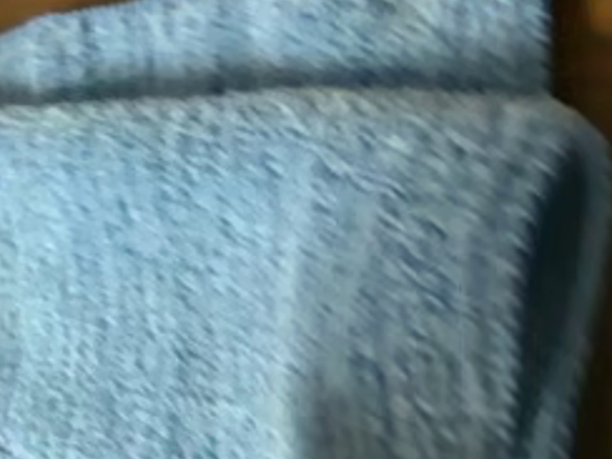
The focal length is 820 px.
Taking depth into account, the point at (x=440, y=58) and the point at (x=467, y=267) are 37 mm apart.
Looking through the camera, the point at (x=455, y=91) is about 123 mm away.
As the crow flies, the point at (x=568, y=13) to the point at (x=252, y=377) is 79 mm.
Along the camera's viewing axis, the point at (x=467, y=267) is 106 mm out.
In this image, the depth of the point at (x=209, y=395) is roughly 154 mm.
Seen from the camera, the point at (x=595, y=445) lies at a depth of 108 mm.
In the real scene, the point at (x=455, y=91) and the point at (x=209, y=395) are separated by 73 mm, point to point.
